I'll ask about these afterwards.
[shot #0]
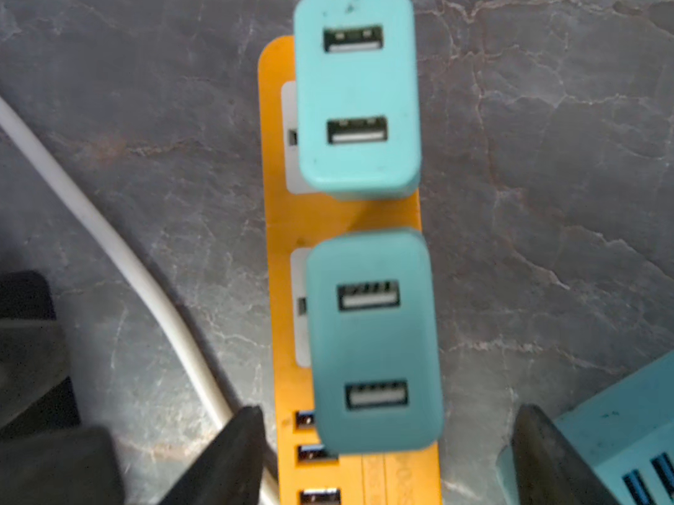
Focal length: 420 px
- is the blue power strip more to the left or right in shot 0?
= right
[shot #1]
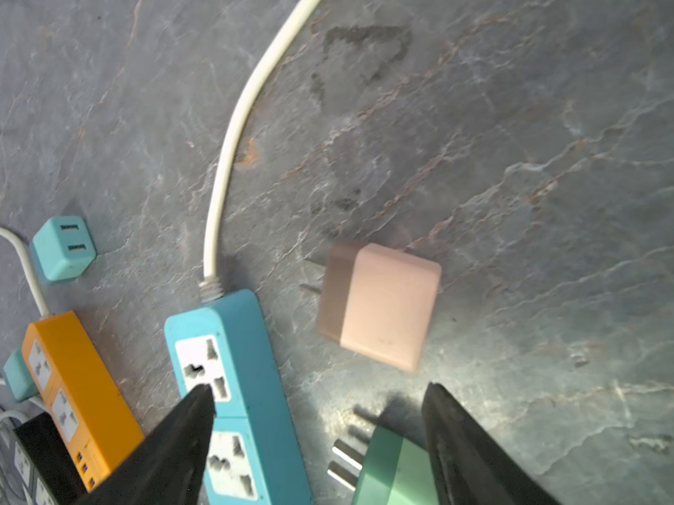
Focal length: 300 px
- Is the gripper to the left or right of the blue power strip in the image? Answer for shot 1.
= right
